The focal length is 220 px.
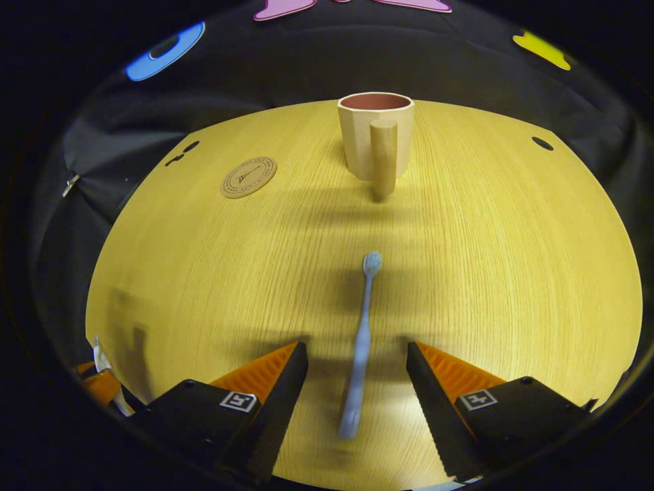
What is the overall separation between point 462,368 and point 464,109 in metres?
0.544

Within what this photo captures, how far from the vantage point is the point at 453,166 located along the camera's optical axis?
0.232 metres

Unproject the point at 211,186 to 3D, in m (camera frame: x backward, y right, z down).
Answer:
(-0.309, -0.189, -0.107)

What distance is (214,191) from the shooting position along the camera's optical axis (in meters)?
0.298

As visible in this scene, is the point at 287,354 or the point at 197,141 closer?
the point at 287,354

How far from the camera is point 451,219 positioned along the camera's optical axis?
0.633ft

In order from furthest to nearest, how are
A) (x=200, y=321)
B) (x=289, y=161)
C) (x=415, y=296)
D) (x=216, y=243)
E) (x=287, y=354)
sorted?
(x=289, y=161) → (x=216, y=243) → (x=200, y=321) → (x=415, y=296) → (x=287, y=354)

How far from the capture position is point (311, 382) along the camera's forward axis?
14.3cm

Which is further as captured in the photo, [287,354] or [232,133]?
[232,133]

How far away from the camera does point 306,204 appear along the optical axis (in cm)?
24.0

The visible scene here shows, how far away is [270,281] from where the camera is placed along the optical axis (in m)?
0.199

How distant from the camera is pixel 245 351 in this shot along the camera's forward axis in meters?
0.167

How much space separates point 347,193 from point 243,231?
5.02 inches

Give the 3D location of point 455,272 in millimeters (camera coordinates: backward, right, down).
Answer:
(-165, 110, 26)

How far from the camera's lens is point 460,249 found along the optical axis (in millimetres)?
175

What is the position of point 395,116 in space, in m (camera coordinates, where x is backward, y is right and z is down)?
(-0.158, 0.057, -0.132)

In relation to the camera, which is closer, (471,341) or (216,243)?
(471,341)

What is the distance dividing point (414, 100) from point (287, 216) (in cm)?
43.6

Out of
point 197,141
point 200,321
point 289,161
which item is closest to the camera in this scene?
point 200,321

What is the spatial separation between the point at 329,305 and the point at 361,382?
7.6cm

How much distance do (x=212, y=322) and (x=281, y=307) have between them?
3.22 inches

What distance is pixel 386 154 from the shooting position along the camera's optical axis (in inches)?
6.15
